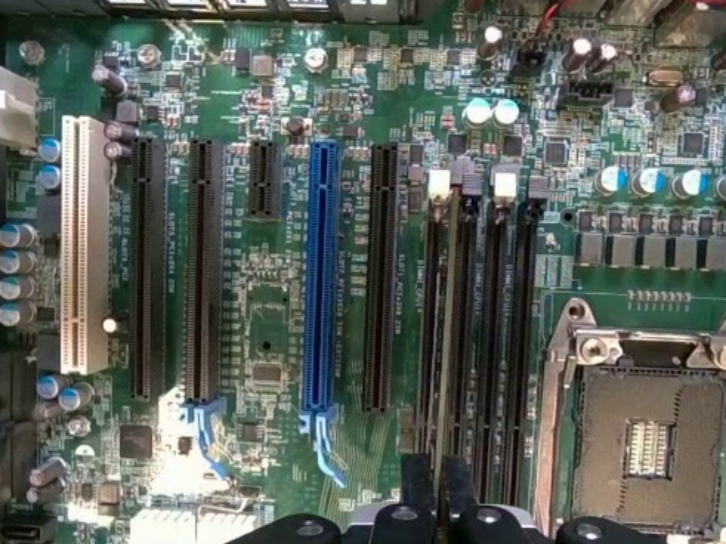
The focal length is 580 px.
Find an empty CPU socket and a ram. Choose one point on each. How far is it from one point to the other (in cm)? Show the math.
Empty CPU socket: at (648, 444), depth ≈ 20.3 cm
Ram: at (441, 408), depth ≈ 20.0 cm
Difference across the image ≈ 7.4 cm
Depth difference = 20.3 - 20.0 = 0.3 cm
Distance = sqrt(difference across the image^2 + depth difference^2) = sqrt(7.4^2 + 0.3^2) = 7.4 cm
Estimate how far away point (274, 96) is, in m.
0.202
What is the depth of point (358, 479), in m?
0.210
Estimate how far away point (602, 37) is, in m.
0.196
